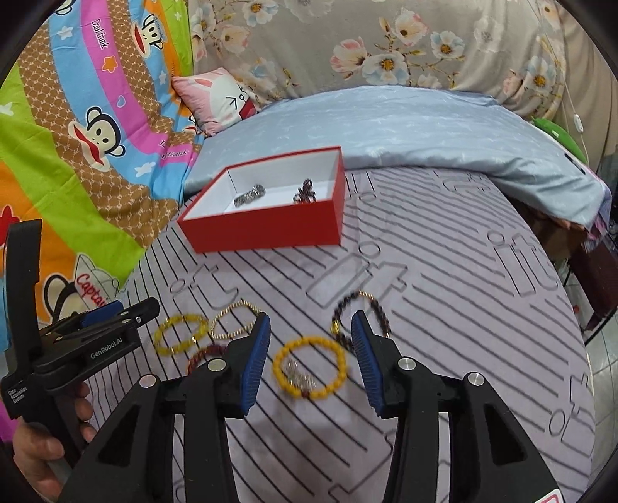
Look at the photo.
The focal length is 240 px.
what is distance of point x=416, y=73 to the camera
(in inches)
31.0 inches.
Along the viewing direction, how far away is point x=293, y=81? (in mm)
It's 932 millimeters away.
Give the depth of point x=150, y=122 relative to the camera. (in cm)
That's 56.7 centimeters.
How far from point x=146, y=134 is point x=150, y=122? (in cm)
About 5.6 centimeters, straight-line.
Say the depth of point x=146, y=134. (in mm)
It's roughly 557 millimeters from the lens.
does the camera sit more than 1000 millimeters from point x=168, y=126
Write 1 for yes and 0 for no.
0
